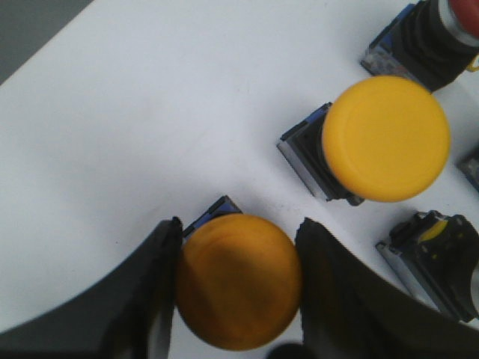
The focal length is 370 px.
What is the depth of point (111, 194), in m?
0.176
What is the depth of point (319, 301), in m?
0.094
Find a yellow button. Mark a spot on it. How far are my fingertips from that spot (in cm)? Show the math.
Where the fingertips would meet: pixel (238, 269), depth ≈ 11.6 cm
Yellow button: pixel (386, 137), depth ≈ 11.0 cm
Ahead = object depth - fingertip depth = 11.0 - 11.6 = -0.6 cm
Right of the fingertips ≈ 4.4 cm
Down from the fingertips ≈ -4.1 cm
Distance = √(ahead² + right² + down²) = √((-0.6)² + 4.4² + (-4.1)²) = 6.0 cm
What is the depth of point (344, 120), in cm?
10.9
